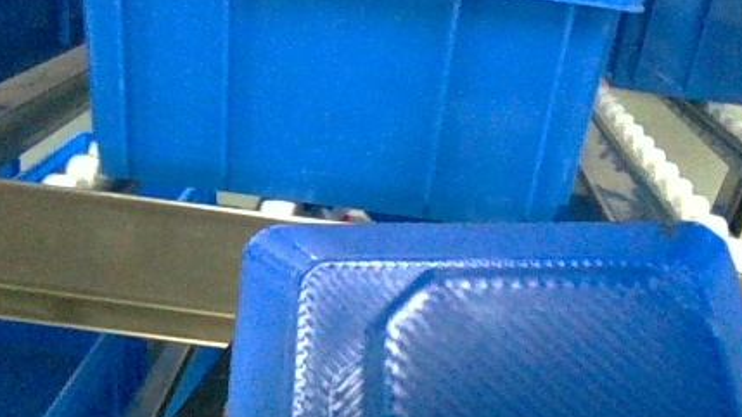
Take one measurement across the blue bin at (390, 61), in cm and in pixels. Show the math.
Actual size ≈ 30.4 cm
Endpoints: (91, 34), (597, 80)
Size in the image = √((597 - 91)² + (80 - 34)²) = 508 px
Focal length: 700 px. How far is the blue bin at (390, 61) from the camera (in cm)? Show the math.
Depth = focal length × actual size / size in the image = 700 × 30.4 / 508 = 41.9 cm
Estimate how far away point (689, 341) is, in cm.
6.5
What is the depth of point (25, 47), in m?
0.61
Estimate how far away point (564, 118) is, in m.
0.43
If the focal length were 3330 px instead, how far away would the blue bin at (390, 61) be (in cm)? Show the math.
Depth = focal length × actual size / size in the image = 3330 × 30.4 / 508 = 199.3 cm
